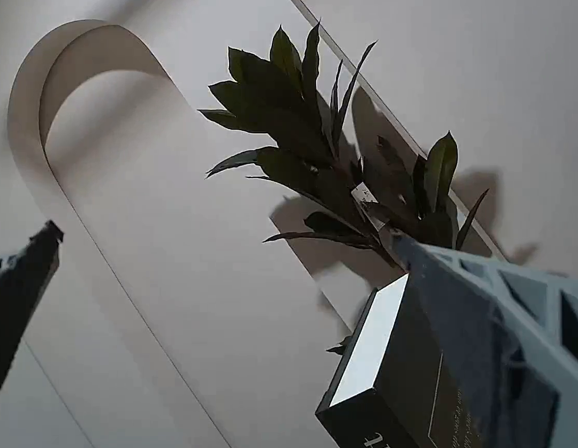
Say the depth of pixel x=143, y=101. A rough figure will do.
About 1.9 meters.

Pixel x=32, y=93 is less than 0.9 meters from camera, true?
No.

What is the Euclidean distance between pixel x=472, y=149 and pixel x=32, y=93? A rough figure will do.
About 1.7 meters.

Distance of pixel x=140, y=153 from the lens? A rough figure will do.
About 1.9 meters.

Estimate how far pixel x=143, y=101 lies from pixel x=378, y=65 in the physical scene. A rough figure will do.
About 0.9 meters.

For this image, determine the depth of pixel x=472, y=149. A rough figure will do.
About 1.6 meters.

Guess how far pixel x=378, y=65 is from the lens. A rough figure will do.
About 1.6 meters.

Depth reading at pixel x=267, y=187? A rough figure will do.
About 1.7 meters.

